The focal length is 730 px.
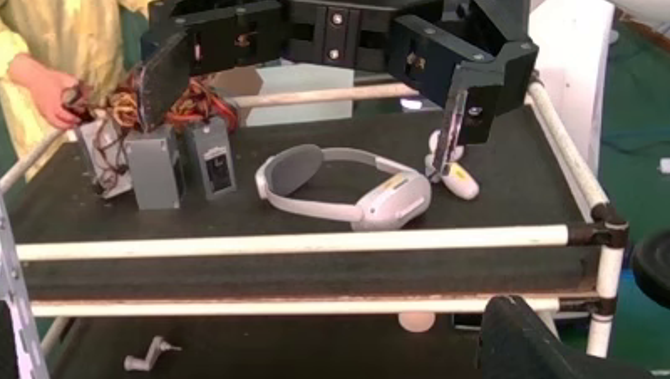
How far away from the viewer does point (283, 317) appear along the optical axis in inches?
68.00

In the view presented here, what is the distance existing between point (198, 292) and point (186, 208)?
0.799 ft

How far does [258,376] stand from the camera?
1.52m

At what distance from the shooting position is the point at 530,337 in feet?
0.46

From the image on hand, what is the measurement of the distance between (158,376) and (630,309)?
5.791ft

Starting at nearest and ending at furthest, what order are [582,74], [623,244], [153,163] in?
1. [623,244]
2. [153,163]
3. [582,74]

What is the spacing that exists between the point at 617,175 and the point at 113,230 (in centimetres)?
283.4

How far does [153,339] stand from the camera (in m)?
1.66

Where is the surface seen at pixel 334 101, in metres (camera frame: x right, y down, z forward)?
(-0.011, -0.206, 1.805)

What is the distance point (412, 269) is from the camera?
45.48 inches

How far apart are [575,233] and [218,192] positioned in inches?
25.59

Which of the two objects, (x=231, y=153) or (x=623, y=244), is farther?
(x=231, y=153)

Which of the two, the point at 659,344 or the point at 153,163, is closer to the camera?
the point at 153,163

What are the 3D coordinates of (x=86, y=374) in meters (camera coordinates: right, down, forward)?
(-0.559, 0.415, 1.549)

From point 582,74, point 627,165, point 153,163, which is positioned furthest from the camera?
point 627,165

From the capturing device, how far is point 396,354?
1585mm

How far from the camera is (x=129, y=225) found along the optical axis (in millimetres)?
1304

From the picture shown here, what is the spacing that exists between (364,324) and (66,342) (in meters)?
0.71

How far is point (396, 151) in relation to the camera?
1577mm

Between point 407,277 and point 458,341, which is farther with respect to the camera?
point 458,341

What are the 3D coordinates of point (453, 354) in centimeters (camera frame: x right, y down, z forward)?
(24.6, 35.4, 158.9)

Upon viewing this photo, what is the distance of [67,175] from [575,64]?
1.37 metres

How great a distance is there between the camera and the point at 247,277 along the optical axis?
117.5 cm
